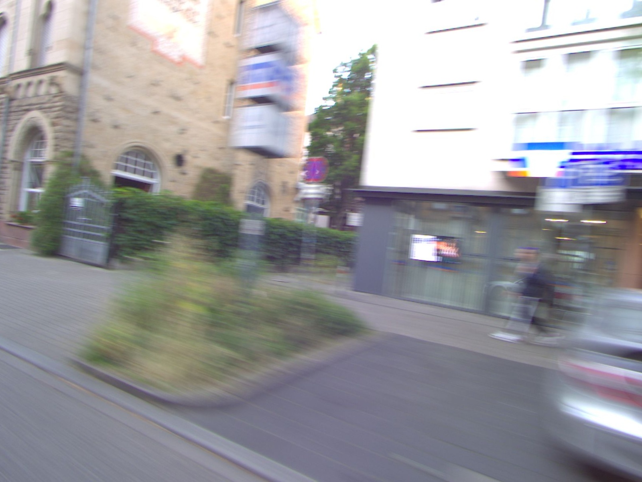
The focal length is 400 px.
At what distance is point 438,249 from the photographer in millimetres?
10959

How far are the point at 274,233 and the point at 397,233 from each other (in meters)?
4.84

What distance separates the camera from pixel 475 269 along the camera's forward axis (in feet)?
34.9

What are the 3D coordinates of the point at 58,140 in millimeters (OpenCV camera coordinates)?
(-7674, -2817, 12111)

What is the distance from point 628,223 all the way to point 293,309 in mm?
7784

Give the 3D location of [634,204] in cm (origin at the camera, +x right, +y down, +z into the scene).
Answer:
(666, -75, 810)

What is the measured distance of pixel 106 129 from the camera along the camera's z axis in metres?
13.2

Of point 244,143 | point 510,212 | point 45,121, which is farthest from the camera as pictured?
point 45,121

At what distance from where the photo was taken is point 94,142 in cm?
1294

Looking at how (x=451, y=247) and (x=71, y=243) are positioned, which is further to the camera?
(x=71, y=243)

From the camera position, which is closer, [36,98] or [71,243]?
[71,243]

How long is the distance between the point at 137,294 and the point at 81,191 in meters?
8.71

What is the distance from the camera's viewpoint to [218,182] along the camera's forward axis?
1708 centimetres

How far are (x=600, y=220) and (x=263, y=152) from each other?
26.5 feet

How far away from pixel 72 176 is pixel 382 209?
926 cm

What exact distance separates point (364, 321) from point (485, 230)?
510cm

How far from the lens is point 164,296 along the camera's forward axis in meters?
5.25

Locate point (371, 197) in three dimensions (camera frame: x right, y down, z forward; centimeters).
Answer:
(156, -126, 1203)

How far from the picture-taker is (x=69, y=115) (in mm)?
12179

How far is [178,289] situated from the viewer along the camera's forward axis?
490 centimetres

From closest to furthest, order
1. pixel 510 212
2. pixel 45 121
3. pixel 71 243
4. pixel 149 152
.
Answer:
pixel 510 212
pixel 71 243
pixel 45 121
pixel 149 152

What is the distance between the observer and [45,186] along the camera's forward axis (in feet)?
39.4

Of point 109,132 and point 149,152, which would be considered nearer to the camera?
point 109,132
